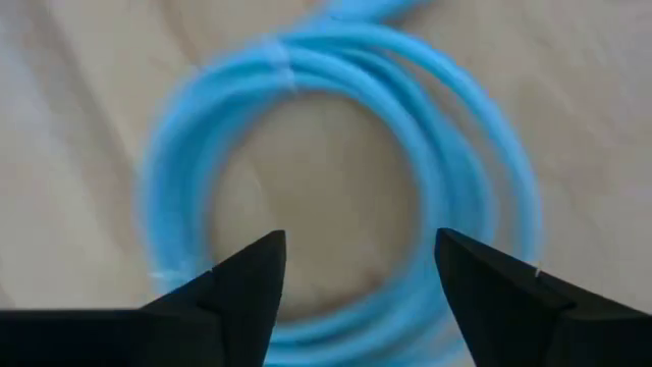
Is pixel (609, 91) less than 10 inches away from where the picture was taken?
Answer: yes
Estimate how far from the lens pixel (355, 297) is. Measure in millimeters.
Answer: around 140 millimeters
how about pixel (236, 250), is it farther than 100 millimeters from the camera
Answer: yes
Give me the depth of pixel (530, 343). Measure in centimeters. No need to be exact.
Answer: around 6 centimeters
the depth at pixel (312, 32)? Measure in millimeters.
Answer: around 118 millimeters
